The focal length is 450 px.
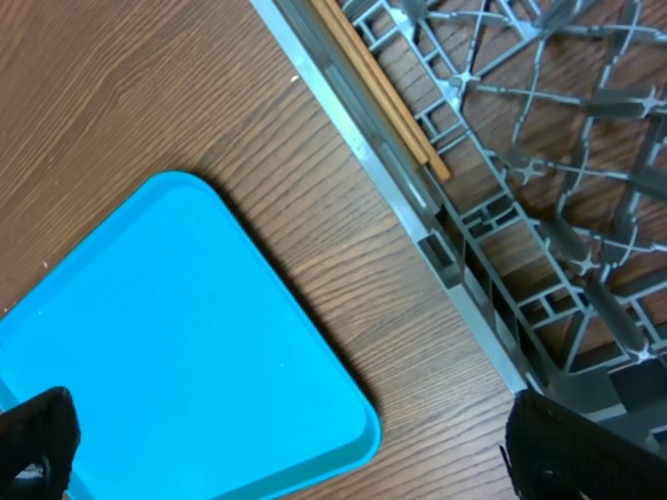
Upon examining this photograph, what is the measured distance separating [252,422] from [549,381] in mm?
260

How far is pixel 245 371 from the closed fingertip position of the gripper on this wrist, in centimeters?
33.3

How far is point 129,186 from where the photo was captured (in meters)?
0.385

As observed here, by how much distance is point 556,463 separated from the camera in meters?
0.083

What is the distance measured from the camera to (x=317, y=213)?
0.351 metres

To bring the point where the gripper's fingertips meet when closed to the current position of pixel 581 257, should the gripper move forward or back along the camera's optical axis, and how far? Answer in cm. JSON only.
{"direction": "forward", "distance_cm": 18.3}

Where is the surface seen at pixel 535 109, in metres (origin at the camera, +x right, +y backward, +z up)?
(0.124, -0.291, 0.088)

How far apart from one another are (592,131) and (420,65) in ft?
0.363

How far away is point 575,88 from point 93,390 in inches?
20.23

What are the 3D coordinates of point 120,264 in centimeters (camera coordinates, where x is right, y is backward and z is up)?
(-20.3, -41.0, -1.4)

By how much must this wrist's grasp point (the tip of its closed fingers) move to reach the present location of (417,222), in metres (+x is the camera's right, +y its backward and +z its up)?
(0.050, -0.135, 0.048)

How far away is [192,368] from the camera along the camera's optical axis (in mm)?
425

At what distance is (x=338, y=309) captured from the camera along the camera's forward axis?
0.370 metres

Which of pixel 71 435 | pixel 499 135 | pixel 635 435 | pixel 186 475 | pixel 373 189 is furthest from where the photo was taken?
pixel 186 475

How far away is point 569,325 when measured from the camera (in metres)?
0.320

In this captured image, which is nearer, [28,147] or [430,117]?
[430,117]

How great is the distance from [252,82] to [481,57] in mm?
159

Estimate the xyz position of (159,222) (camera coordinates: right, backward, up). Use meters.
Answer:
(-0.155, -0.386, 0.024)

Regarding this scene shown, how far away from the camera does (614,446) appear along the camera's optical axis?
0.072 metres

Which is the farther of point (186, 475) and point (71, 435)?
point (186, 475)

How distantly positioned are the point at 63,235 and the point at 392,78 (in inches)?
13.50

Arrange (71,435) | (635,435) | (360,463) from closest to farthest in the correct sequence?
1. (71,435)
2. (635,435)
3. (360,463)

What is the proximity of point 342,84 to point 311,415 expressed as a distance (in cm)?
28.9

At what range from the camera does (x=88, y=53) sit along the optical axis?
0.358 m

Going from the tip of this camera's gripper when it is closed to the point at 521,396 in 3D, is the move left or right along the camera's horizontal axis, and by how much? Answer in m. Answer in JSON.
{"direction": "right", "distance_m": 0.047}

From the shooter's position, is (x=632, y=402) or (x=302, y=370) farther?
(x=302, y=370)

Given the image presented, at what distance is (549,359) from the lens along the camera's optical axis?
32.7cm
